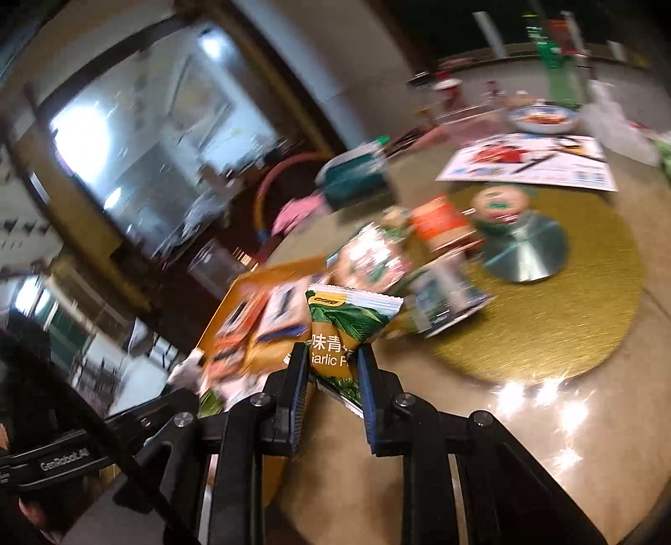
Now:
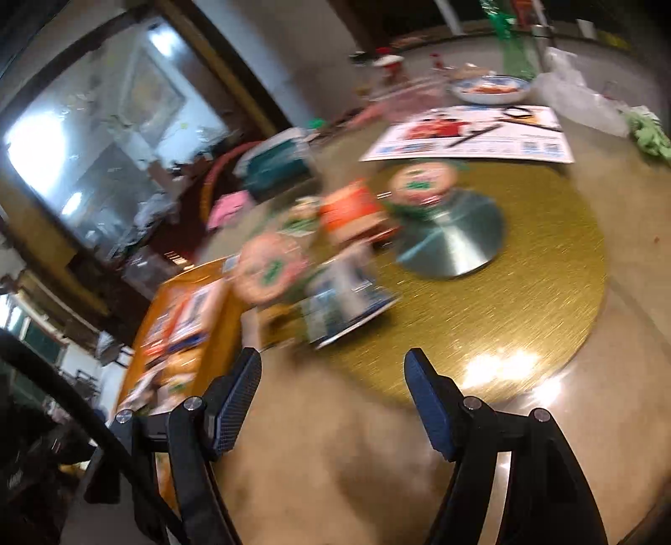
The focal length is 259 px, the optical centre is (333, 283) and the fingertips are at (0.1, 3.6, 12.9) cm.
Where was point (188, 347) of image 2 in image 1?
[280, 338]
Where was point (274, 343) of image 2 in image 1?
[383, 334]
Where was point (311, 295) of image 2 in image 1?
[415, 292]
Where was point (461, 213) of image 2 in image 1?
[533, 231]
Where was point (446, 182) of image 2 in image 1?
[520, 204]
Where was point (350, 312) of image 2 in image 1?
[455, 307]
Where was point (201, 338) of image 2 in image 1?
[298, 329]
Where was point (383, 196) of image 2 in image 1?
[468, 212]
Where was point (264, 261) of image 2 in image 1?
[366, 260]
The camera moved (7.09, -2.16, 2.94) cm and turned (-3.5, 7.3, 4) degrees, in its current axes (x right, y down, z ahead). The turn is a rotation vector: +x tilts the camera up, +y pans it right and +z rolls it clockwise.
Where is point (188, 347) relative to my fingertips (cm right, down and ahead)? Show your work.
In image 1: (280, 338)
Lens distortion: too large to triangulate
Depth ≈ 25.8 cm
Right of the camera ≈ -16.5 cm
Down from the camera ≈ 7.3 cm
Offset = (right, down, depth) − fingertips = (-16.5, 7.3, 25.8) − (0.1, 3.6, 12.9) = (-16.6, 3.7, 12.9) cm
Between the fingers? no
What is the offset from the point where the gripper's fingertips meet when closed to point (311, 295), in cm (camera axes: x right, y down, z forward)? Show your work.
In image 1: (415, 292)
Lens distortion: small
With the camera's turn undone = (415, 292) rotated by (3.5, -7.3, -4) degrees = (380, 272)
Disparity in x = 380 − 311 = 69 px
Pixels from centre = 380 − 333 = 47 px
Depth = (focal length × move right − pixels from centre × move ahead) ÷ disparity = (259 × 7.09 − 47 × 2.94) ÷ 69 = (1836.31 − 138.18) ÷ 69 = 1698.13 ÷ 69 = 24.6 cm
Right of the camera = (x − centre x) × depth ÷ focal length = (311 − 333) × 24.6 ÷ 259 = -2.1 cm
Down from the camera = (y − centre y) × depth ÷ focal length = (295 − 283) × 24.6 ÷ 259 = 1.1 cm
Offset = (right, down, depth) − fingertips = (-2.1, 1.1, 24.6) − (0.1, 3.6, 12.9) = (-2.2, -2.5, 11.7) cm
Between the fingers? no
